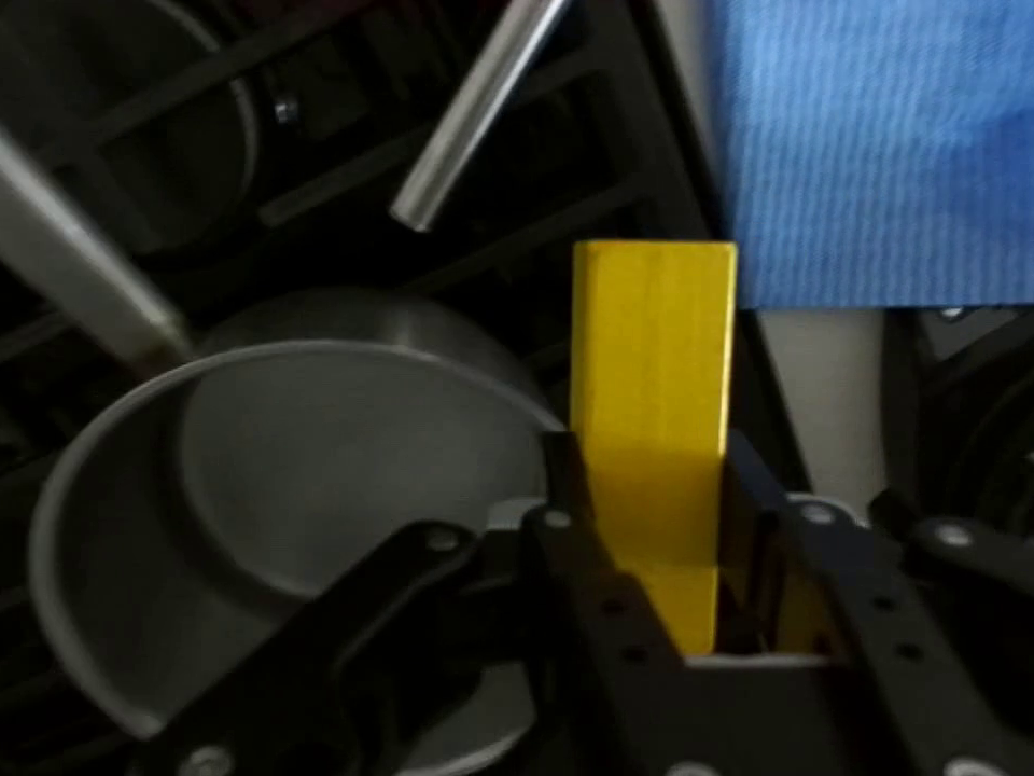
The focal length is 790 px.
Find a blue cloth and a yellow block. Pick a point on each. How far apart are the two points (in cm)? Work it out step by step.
Blue cloth: at (889, 98), depth ~ 32.2 cm
Yellow block: at (654, 287), depth ~ 14.7 cm
Gap in the image plane ~ 16.4 cm
Depth gap = 32.2 - 14.7 = 17.5 cm
Straight-line distance = sqrt(gap in the image plane**2 + depth gap**2) = sqrt(16.4**2 + 17.5**2) = 24.0 cm
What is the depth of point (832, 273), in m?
0.349
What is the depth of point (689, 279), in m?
0.147
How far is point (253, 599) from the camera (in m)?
0.353
